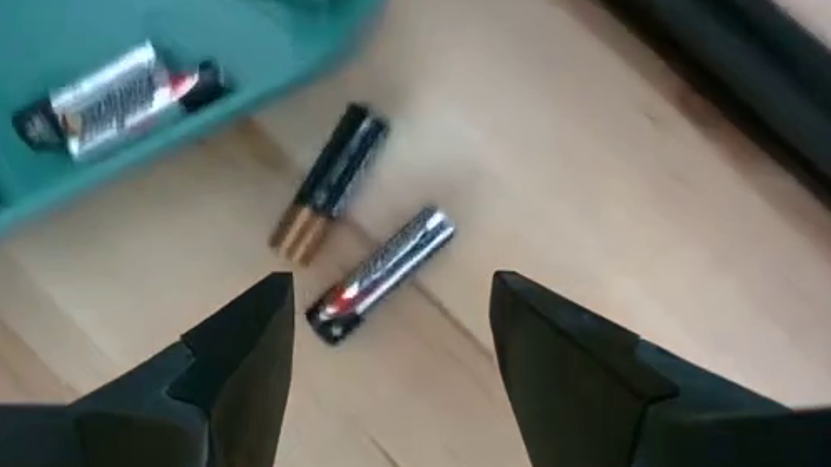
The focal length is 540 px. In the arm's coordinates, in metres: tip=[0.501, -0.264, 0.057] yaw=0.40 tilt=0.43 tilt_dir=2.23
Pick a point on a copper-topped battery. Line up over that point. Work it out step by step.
Copper-topped battery: pixel (323, 195)
Going straight down, the gripper lands at: (395, 278)
Error right in the picture: about -0.021 m
Error up in the picture: about 0.023 m
Picture right, in the arm's axes = (cos(yaw), sin(yaw)) = (cos(0.40), sin(0.40)) = (0.921, 0.389)
Picture up, in the arm's axes = (-sin(yaw), cos(yaw)) = (-0.389, 0.921)
Move = error right * picture right + error up * picture up = -0.021 * (0.921, 0.389) + 0.023 * (-0.389, 0.921) = (-0.028, 0.013) m
Goal = tip + move = (0.501, -0.264) + (-0.028, 0.013) = (0.473, -0.251) m
Distance to move = sqrt((-0.028)^2 + 0.013^2) = 0.031 m
Lined up before the move (within 0.02 m)? 0.031 >= 0.02, so no
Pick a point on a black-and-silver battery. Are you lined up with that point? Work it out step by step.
Black-and-silver battery: pixel (356, 293)
Going straight down, the gripper lands at: (395, 278)
Error right in the picture: about -0.010 m
Error up in the picture: about -0.004 m
Picture right, in the arm's axes = (cos(yaw), sin(yaw)) = (cos(0.40), sin(0.40)) = (0.921, 0.389)
Picture up, in the arm's axes = (-sin(yaw), cos(yaw)) = (-0.389, 0.921)
Move = error right * picture right + error up * picture up = -0.010 * (0.921, 0.389) + (-0.004) * (-0.389, 0.921) = (-0.008, -0.008) m
Goal = tip + move = (0.501, -0.264) + (-0.008, -0.008) = (0.493, -0.272) m
Distance to move = sqrt((-0.008)^2 + (-0.008)^2) = 0.011 m
Lined up (within 0.02 m)? 0.011 < 0.02, so yes
